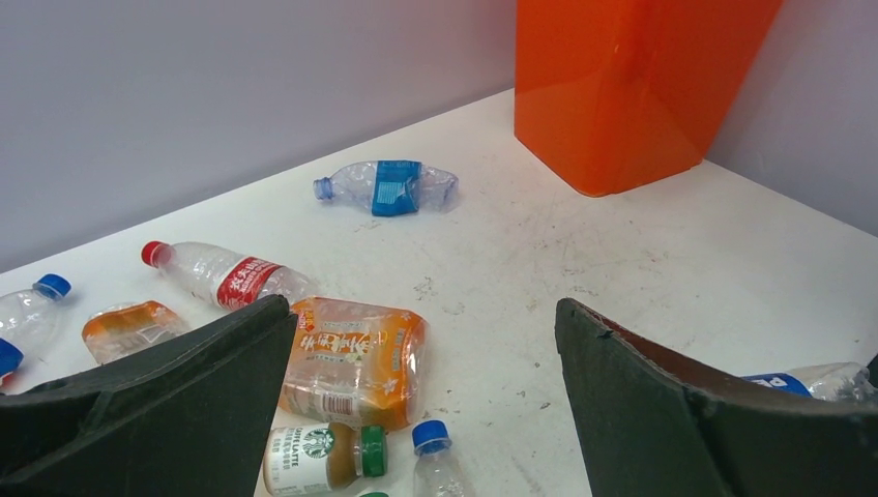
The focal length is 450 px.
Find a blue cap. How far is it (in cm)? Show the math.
Position in the image: (431, 432)
Edges: (412, 436), (445, 428)
Size in pixels = sqrt((445 - 412)^2 + (436 - 428)^2) = 34 px
Actual size: about 2.8 cm
Distance = focal length * actual size / size in pixels = 450 * 2.8 / 34 = 37.1 cm
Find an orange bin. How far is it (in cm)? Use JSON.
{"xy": [632, 66], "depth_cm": 50.1}
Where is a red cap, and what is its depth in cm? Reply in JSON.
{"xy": [153, 247], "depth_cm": 53.9}
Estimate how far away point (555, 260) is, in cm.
56.3
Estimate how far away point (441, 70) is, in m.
0.813
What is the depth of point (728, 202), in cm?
63.1
